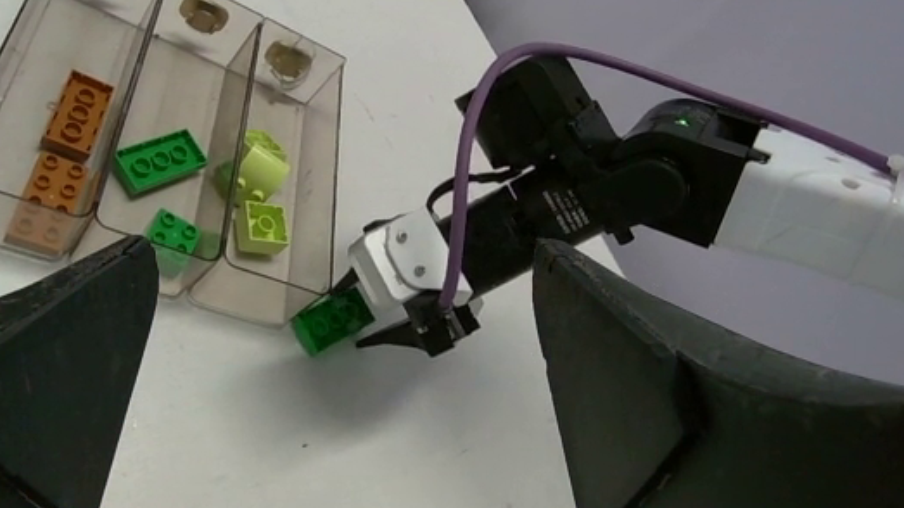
Question: The orange-brown lego located at column 76, row 120 is fixed in place; which horizontal direction should the bright green lego located at column 331, row 318 be shifted to reach it?
Answer: left

Question: Hey, in this wrist-cam shot, is the orange-brown lego located at column 76, row 120 down or up from the bright green lego located at column 331, row 318?
Answer: up

